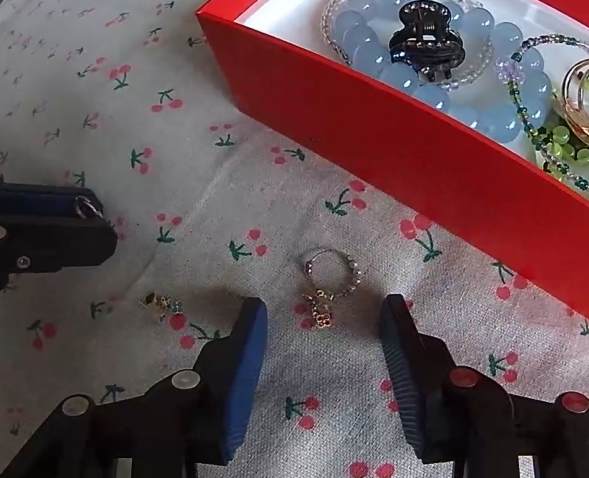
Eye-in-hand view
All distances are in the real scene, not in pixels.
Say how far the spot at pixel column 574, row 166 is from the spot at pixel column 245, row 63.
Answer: about 11.0 cm
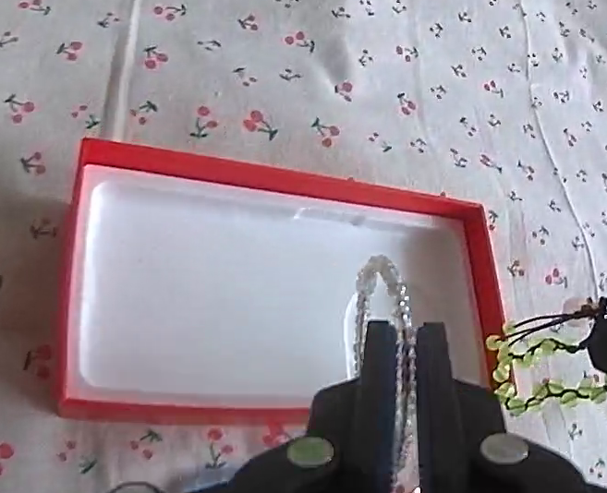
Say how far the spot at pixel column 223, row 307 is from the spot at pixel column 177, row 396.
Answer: about 3.9 cm
